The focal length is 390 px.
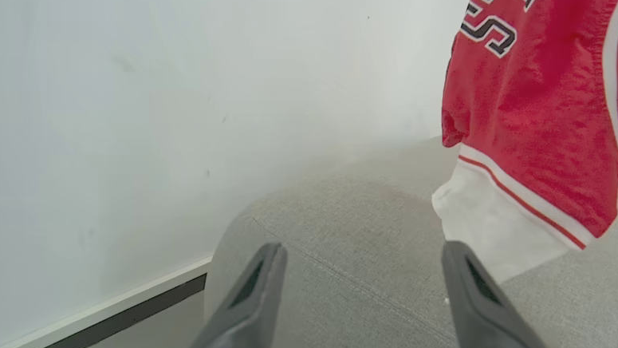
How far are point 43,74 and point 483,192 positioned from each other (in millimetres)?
495

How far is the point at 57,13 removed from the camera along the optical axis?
0.477m

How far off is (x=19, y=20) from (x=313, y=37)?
0.483 m

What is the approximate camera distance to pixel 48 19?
1.545 feet

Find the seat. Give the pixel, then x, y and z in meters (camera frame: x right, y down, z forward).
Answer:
(402,334), at (0.086, 0.148, 0.340)

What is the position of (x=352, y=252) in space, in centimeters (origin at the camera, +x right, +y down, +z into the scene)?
(4.6, 8.3, 40.4)

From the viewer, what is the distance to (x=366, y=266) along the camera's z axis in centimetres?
38.9

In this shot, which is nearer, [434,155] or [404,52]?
[434,155]

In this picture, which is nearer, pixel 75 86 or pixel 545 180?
pixel 545 180

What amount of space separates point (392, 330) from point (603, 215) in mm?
201

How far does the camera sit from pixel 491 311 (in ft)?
0.242

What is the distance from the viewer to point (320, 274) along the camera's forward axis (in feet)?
1.304

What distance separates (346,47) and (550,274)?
0.658 m

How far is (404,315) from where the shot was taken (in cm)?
34.7

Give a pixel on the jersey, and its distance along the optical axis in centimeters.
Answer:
(544, 77), 25.3 centimeters

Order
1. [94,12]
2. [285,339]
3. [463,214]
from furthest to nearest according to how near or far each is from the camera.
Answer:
[94,12] > [285,339] > [463,214]

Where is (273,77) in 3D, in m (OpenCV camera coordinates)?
(-0.063, -0.177, 0.757)

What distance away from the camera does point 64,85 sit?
50.5 cm

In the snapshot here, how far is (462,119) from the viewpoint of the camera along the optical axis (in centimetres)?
33.2
